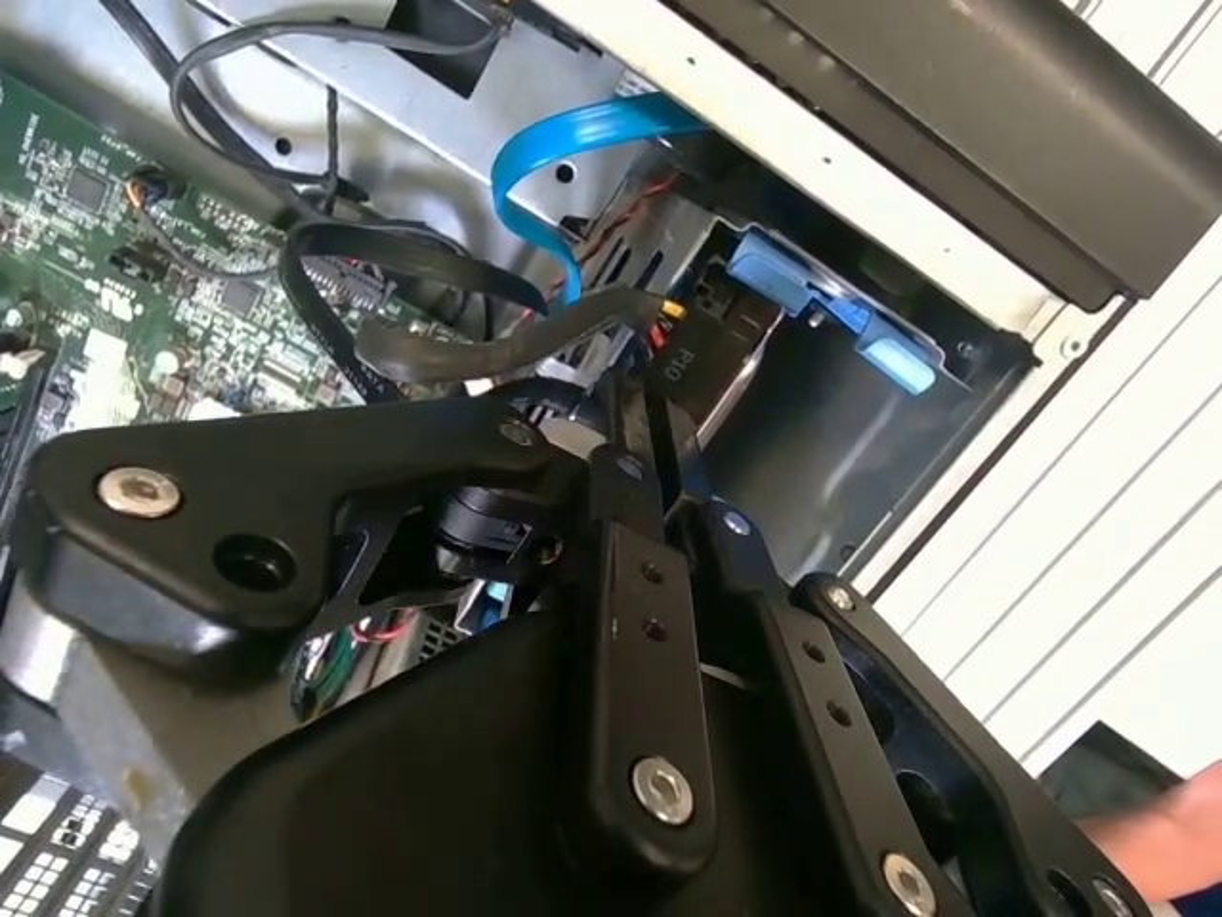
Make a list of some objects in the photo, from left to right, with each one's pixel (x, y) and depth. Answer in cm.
- green circuit board: [130, 335]; 28.7 cm
- black cable: [186, 260]; 27.3 cm
- black cable: [398, 354]; 12.6 cm
- black cable: [411, 228]; 27.2 cm
- blue flat cable: [562, 136]; 13.1 cm
- blue plastic latch: [778, 274]; 14.7 cm

